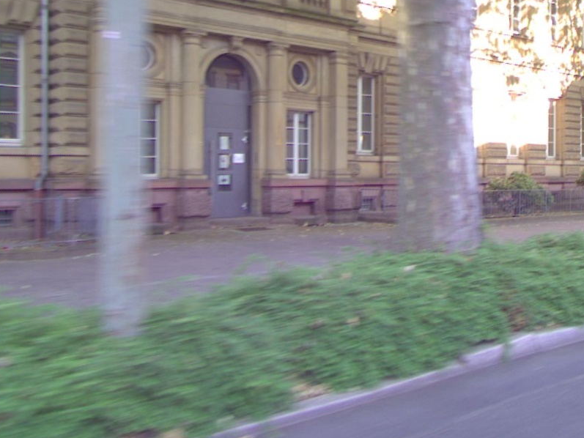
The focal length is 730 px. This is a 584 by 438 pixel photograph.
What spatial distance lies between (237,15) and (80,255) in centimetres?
744

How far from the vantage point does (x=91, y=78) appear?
1506 centimetres

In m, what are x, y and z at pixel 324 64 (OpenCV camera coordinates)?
(0.87, -3.93, 18.96)

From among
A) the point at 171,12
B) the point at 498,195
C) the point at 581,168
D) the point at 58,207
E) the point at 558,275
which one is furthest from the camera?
the point at 581,168

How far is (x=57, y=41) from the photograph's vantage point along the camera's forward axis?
1471 cm

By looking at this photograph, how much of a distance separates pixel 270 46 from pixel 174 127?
324 centimetres

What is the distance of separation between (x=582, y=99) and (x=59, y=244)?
21630 mm

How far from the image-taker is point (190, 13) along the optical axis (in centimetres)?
1606

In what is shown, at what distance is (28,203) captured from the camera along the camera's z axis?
49.3 feet

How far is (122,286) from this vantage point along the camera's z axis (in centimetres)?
899

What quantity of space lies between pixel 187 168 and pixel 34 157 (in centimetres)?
317

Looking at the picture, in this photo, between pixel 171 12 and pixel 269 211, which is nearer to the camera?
pixel 171 12

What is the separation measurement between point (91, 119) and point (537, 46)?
691 inches

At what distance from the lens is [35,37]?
590 inches

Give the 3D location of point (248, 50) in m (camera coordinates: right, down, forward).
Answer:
(-1.03, -3.93, 17.41)

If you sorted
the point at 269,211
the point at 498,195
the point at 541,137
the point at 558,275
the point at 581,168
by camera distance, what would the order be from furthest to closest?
the point at 581,168 → the point at 541,137 → the point at 498,195 → the point at 269,211 → the point at 558,275

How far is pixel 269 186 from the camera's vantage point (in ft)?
58.3

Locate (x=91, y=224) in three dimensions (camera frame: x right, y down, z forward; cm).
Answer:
(-335, 7, 1258)

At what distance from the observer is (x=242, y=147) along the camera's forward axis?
17.9 meters

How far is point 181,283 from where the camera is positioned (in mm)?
9326

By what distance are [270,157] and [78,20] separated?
5393mm

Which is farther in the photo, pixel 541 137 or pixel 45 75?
pixel 541 137
